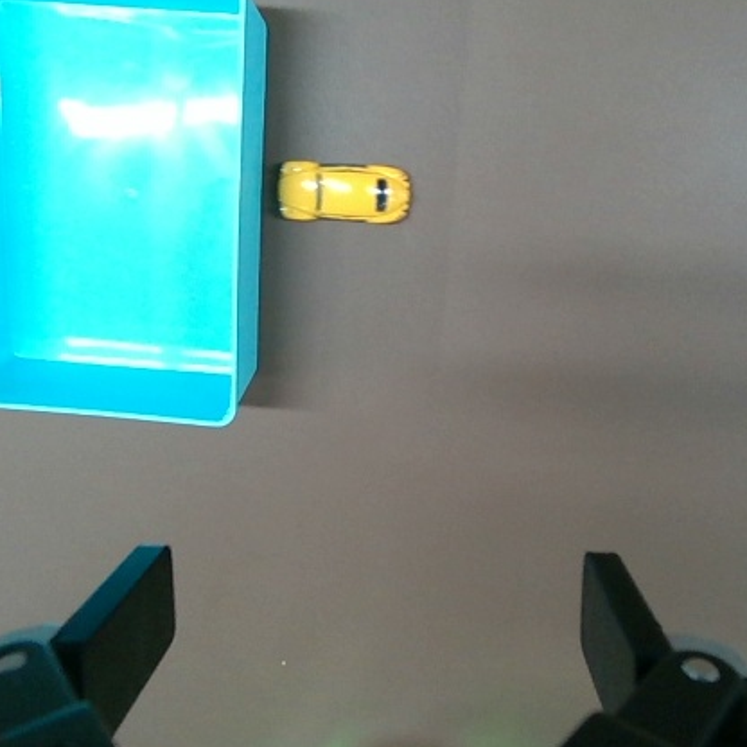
Q: What forward advance puts the fingertips level with the yellow beetle car?
Options: 67.1 in | 32.7 in | 16.0 in | 137.5 in
A: 16.0 in
Q: Left or right: where is the yellow beetle car relative to the jaws?
Options: right | left
A: left
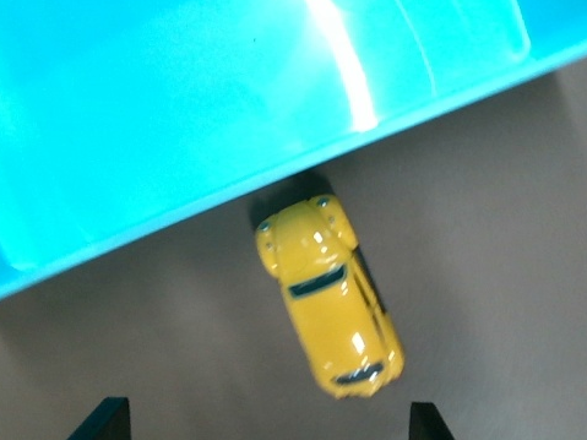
Q: What forward advance puts the fingertips level with the yellow beetle car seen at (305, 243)?
Options: 2.8 in | 5.8 in
A: 2.8 in
Q: Left or right: where is the yellow beetle car relative to the jaws?
Options: left | right
A: right
